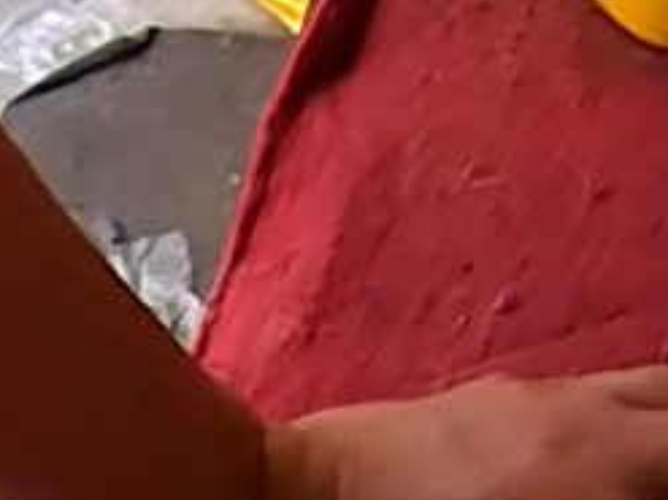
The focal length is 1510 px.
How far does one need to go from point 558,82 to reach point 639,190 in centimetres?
6.2

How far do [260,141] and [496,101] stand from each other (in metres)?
0.088

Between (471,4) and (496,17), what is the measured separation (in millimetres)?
13

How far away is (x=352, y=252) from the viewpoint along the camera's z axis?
48.7cm

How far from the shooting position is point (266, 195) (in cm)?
51.0

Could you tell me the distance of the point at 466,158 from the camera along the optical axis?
51.7 centimetres

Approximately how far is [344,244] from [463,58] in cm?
11.0

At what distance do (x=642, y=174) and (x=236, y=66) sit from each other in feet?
4.402

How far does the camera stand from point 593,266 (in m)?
0.474

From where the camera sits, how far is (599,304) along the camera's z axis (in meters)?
0.462

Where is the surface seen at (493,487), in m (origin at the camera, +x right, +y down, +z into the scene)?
(0.037, 0.056, 0.351)

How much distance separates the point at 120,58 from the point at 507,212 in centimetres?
137.9

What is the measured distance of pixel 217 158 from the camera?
176.1cm

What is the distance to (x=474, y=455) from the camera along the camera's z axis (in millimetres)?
360

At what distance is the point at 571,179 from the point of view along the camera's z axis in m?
0.504

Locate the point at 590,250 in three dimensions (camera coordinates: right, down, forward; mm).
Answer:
(82, 0, 480)

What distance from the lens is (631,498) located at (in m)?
0.351

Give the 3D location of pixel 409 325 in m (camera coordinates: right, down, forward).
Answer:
(0.023, 0.023, 0.459)
